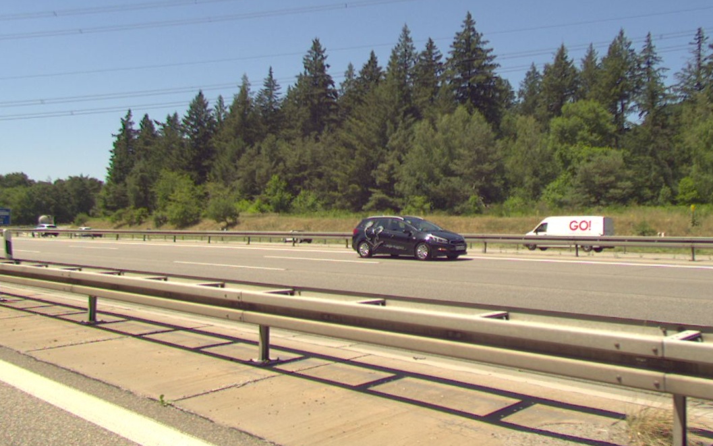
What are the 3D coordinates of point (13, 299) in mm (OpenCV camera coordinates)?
(-6470, 1396, 12866)

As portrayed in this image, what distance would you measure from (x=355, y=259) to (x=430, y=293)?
36.5 feet

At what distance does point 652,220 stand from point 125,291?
2213 inches

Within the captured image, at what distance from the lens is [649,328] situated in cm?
864

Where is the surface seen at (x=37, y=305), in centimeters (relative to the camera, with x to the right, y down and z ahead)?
(-553, 140, 1182)

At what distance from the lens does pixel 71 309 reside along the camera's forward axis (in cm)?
1130

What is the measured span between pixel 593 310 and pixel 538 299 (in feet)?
5.34

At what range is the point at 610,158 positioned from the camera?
70564 millimetres

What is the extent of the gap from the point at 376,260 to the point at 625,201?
56.9 metres

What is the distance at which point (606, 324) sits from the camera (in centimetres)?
887

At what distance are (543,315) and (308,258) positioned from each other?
52.7ft

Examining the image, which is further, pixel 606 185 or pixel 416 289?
pixel 606 185

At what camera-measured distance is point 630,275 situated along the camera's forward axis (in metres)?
15.9

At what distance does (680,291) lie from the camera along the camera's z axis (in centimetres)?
1252

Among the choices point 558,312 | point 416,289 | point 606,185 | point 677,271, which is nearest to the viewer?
point 558,312

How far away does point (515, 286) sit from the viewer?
45.1ft

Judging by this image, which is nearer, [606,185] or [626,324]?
[626,324]

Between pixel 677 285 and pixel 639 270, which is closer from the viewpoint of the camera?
pixel 677 285

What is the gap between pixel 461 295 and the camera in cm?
1230

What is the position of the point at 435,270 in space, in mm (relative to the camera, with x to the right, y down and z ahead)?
(2169, 1259, 18399)

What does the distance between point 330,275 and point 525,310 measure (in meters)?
7.71

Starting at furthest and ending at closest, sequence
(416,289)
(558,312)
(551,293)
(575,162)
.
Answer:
(575,162), (416,289), (551,293), (558,312)

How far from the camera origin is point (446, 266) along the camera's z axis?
20102 mm
